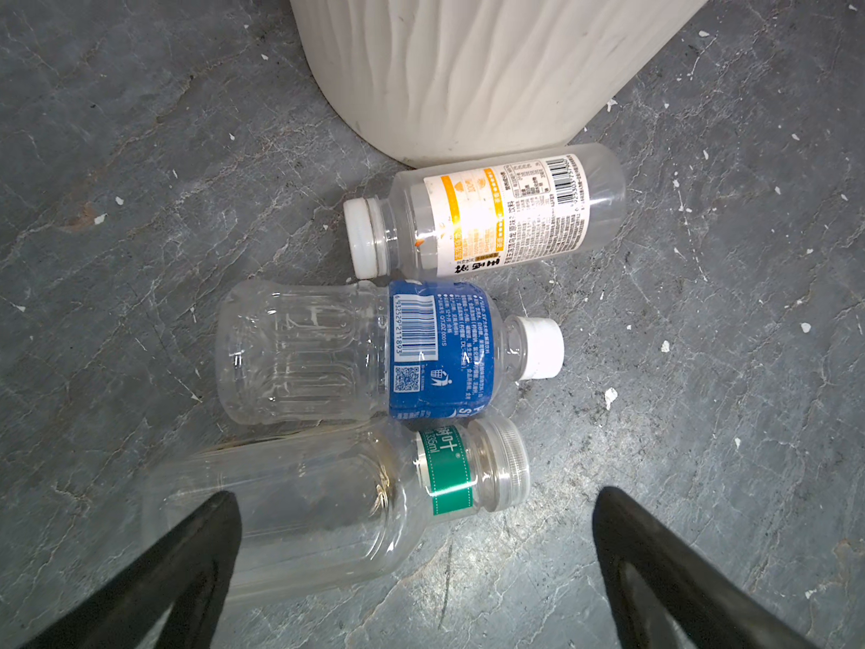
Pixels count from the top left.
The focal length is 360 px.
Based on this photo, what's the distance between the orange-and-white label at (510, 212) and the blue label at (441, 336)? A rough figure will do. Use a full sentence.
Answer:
Taking depth into account, the orange-and-white label at (510, 212) and the blue label at (441, 336) are 3 inches apart.
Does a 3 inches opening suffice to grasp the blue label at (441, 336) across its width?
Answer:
Yes
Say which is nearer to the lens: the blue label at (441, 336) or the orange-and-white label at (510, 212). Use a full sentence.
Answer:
Of the blue label at (441, 336) and the orange-and-white label at (510, 212), nearest the camera position is the blue label.
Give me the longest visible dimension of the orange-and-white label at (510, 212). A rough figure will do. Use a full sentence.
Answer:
The overall length of the orange-and-white label at (510, 212) works out to 3 inches.
